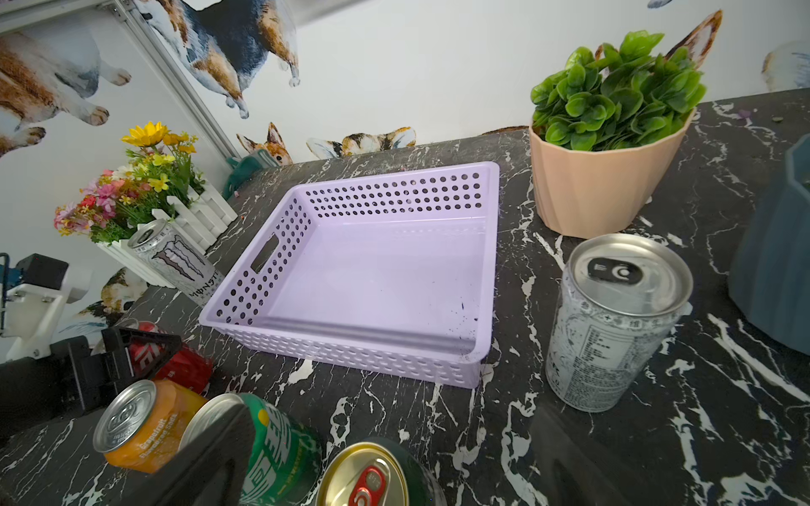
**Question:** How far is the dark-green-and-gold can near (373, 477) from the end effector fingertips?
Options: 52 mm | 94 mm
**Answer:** 94 mm

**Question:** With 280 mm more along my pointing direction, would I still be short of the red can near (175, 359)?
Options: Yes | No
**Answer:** No

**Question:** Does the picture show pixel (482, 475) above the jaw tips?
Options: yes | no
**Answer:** no

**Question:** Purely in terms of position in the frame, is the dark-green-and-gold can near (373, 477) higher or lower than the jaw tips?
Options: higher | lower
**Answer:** lower

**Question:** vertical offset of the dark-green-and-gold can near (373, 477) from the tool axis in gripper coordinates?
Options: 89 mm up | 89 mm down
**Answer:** 89 mm down

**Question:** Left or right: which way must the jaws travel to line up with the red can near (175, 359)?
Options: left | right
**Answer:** left

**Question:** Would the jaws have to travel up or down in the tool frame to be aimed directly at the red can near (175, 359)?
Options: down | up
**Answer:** down

